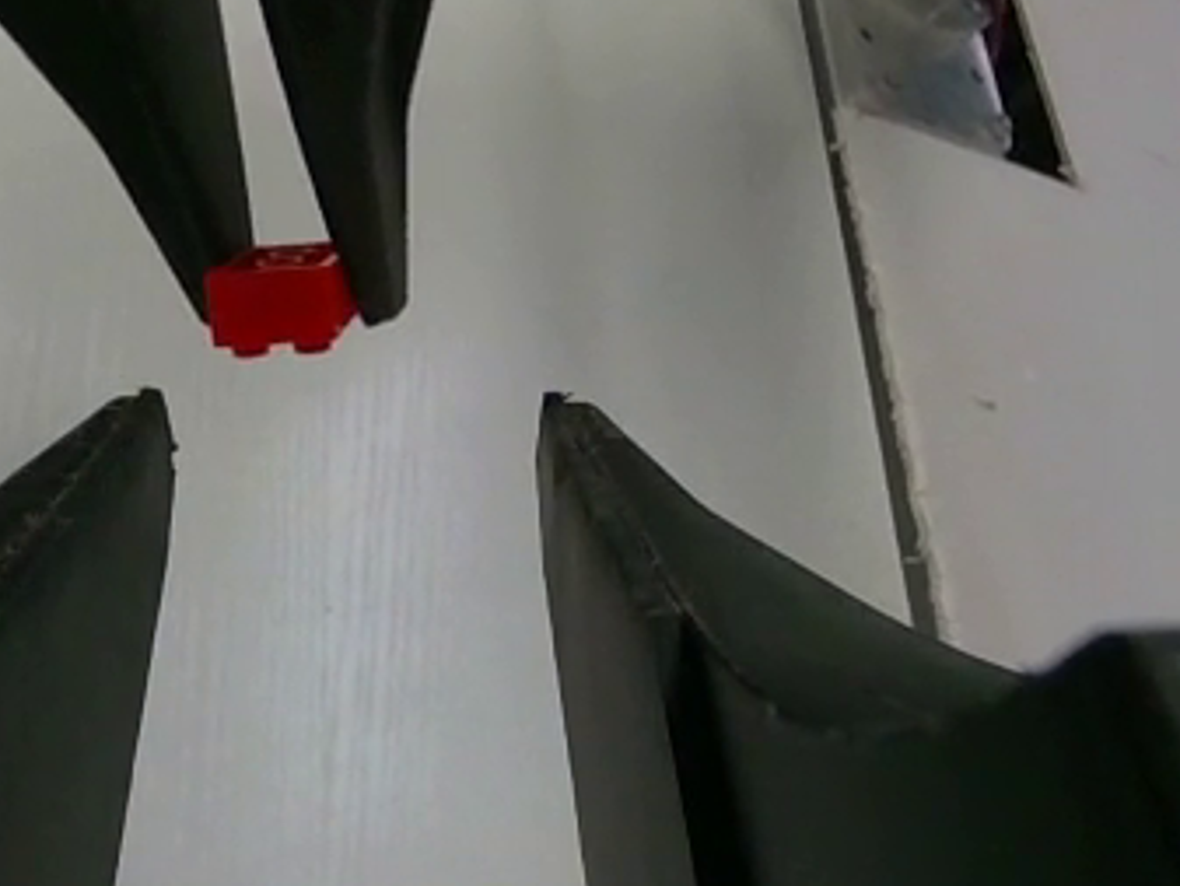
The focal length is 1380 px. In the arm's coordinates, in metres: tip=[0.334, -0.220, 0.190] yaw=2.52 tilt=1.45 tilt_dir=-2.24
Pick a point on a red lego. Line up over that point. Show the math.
Red lego: at (271, 299)
Going straight down, the gripper lands at: (60, 785)
Error right in the image ≈ -0.007 m, ignoring height (the point only appears right of the landing spot because of the viewpoint)
Error up in the image ≈ 0.023 m
Image right, in the arm's axes = (cos(yaw), sin(yaw)) = (cos(2.52), sin(2.52)) = (-0.813, 0.582)
Image up, in the arm's axes = (-sin(yaw), cos(yaw)) = (-0.582, -0.813)
Move = error right × image right + error up × image up = -0.007 × (-0.813, 0.582) + 0.023 × (-0.582, -0.813) = (-0.008, -0.023) m
Goal = tip + move = (0.334, -0.220) + (-0.008, -0.023) = (0.326, -0.243) m
Length of the move = √((-0.008)² + (-0.023)²) = 0.024 m
Lined up before the move (within 0.02 m)? 0.024 ≥ 0.02, so no
